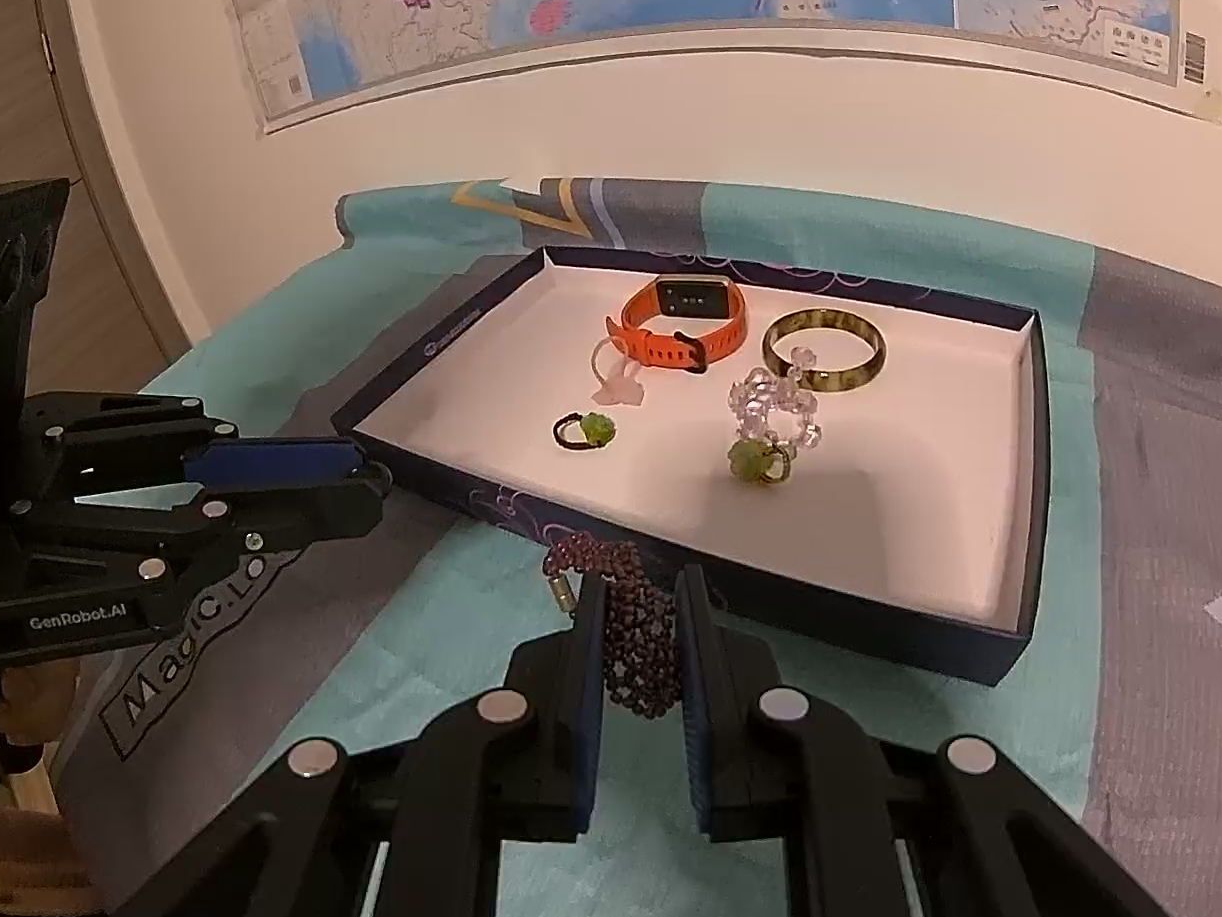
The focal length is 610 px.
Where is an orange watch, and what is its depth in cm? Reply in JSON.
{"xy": [668, 296], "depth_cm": 33.4}
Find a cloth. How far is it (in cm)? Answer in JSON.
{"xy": [1123, 716], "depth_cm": 13.5}
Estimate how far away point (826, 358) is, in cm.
29.3
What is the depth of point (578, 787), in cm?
7.1
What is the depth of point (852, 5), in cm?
27.0
